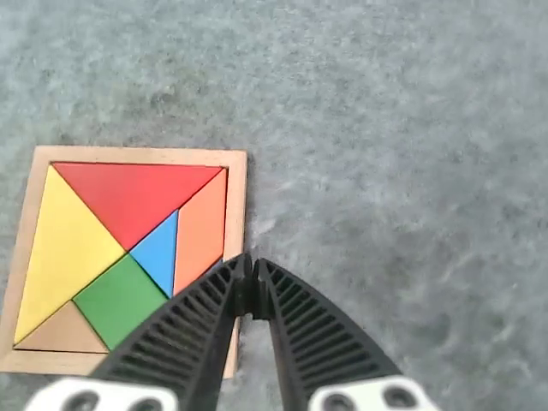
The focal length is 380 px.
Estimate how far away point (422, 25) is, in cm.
25.9
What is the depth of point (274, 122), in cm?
23.8
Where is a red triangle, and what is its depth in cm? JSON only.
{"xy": [132, 197], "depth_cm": 21.2}
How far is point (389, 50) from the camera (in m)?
0.253
